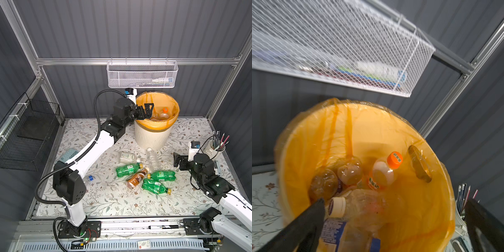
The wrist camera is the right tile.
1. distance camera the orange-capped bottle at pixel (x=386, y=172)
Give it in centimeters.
The camera is 33 centimeters from the orange-capped bottle at pixel (x=386, y=172).
